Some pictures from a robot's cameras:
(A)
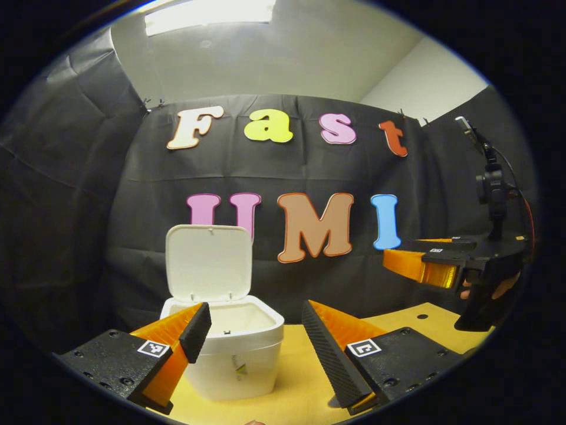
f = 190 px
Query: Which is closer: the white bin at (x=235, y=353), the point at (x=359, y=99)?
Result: The white bin at (x=235, y=353)
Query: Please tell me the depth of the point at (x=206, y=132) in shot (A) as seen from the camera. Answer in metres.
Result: 0.758 m
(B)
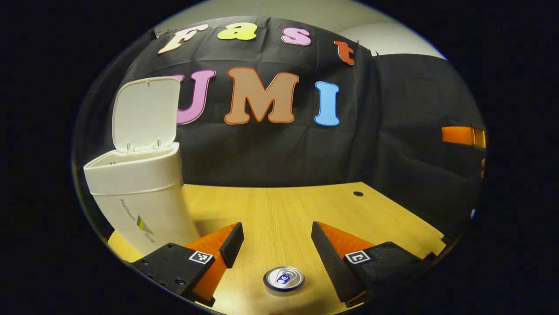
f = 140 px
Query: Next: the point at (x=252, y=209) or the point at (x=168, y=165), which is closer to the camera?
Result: The point at (x=168, y=165)
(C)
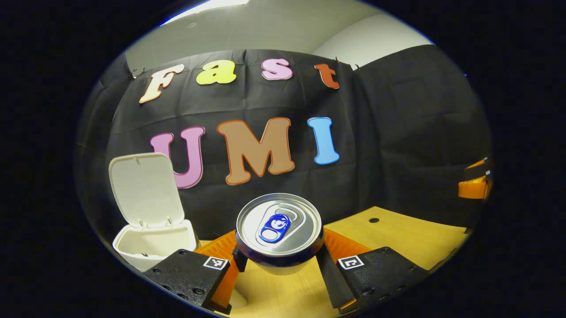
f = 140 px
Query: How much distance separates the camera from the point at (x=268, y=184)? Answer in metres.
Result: 0.611 m
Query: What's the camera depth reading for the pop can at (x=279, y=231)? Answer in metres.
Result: 0.082 m
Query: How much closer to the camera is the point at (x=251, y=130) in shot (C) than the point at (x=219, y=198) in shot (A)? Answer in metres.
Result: 0.125 m
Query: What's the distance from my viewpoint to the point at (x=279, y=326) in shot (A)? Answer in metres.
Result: 0.251 m
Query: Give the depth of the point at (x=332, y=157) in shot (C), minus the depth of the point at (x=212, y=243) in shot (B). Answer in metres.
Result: 0.568 m
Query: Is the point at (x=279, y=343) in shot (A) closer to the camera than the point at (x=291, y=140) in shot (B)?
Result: Yes
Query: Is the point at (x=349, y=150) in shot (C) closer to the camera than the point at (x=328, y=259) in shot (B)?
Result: No
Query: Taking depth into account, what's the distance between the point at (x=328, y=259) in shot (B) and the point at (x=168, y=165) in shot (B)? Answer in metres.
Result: 0.229 m
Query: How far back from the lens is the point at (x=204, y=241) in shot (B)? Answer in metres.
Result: 0.088 m
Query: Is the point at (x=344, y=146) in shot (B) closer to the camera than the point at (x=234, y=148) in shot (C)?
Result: No
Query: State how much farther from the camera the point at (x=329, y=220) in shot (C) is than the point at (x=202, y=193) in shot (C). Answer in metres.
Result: 0.136 m
